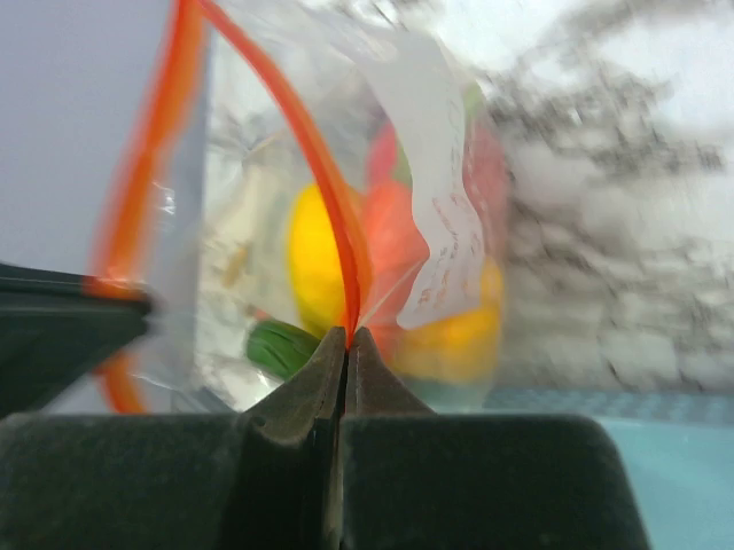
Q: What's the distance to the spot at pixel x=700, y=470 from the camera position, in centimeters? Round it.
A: 26
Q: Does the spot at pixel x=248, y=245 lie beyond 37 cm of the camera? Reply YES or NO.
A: YES
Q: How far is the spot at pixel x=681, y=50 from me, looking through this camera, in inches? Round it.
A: 10
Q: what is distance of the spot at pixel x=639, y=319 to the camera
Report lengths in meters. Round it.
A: 0.28
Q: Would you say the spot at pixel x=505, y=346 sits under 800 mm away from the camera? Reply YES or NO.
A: YES
